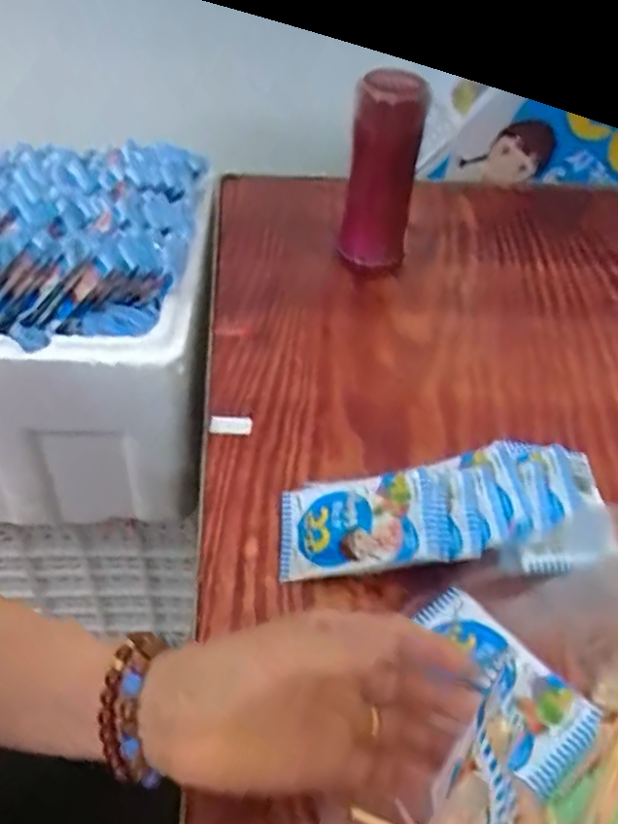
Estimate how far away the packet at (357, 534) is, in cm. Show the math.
Edge pixels: (279, 547), (416, 529)
Real size ≈ 9.2 cm
Size in the image = √((416 − 279)² + (547 − 529)²) = 138 px
Focal length ≈ 650 px
Distance from the camera = focal length × real size / size in the image = 650 × 9.2 / 138 = 43.3 cm
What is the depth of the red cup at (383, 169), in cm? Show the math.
Edge pixels: (397, 68), (368, 272)
Real size ≈ 19.8 cm
Size in the image = √((397 − 368)² + (272 − 68)²) = 206 px
Distance from the camera = focal length × real size / size in the image = 650 × 19.8 / 206 = 62.5 cm
